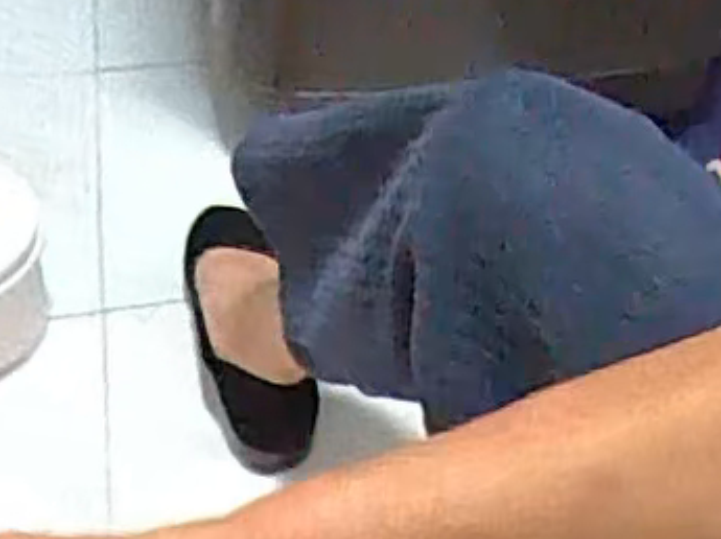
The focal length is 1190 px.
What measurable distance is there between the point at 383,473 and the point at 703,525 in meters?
0.11

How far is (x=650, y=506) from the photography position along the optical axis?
16.16 inches

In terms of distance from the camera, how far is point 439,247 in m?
0.53

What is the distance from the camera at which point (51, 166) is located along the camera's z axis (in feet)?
3.60

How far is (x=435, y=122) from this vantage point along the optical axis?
57.2cm

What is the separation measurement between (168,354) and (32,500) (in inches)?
5.98

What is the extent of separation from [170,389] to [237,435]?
10.7 centimetres

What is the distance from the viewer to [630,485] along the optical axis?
41.1 cm

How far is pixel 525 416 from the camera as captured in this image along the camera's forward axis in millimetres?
424

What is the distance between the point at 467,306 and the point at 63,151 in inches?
26.15

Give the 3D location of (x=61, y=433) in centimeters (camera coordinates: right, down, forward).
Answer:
(-22.7, 12.3, 95.7)

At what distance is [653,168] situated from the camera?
540mm

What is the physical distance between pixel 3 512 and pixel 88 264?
234mm

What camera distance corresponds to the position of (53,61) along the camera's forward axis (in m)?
1.19

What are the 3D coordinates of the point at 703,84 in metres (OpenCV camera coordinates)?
(0.344, -0.185, 1.162)

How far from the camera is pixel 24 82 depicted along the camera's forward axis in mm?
1175

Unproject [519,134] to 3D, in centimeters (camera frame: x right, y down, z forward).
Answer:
(7.2, -6.1, 53.1)
